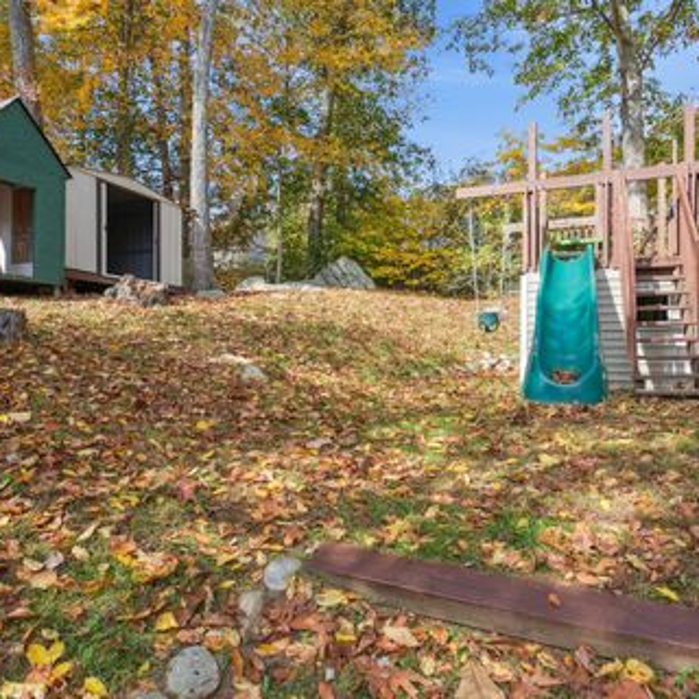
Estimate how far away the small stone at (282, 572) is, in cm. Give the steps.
Edge pixels: (263, 570), (300, 569)
Physical size ≈ 17.3 cm
Size in pixels = √((300 − 263)² + (570 − 569)²) = 37 px
Focal length ≈ 560 px
Distance from the camera = focal length × physical size ÷ size in pixels = 560 × 17.3 ÷ 37 = 261.8 cm
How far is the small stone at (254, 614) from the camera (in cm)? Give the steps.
Edge pixels: (256, 589), (245, 639)
Physical size ≈ 22.6 cm
Size in pixels = √((256 − 245)² + (639 − 589)²) = 51 px
Distance from the camera = focal length × physical size ÷ size in pixels = 560 × 22.6 ÷ 51 = 248.2 cm
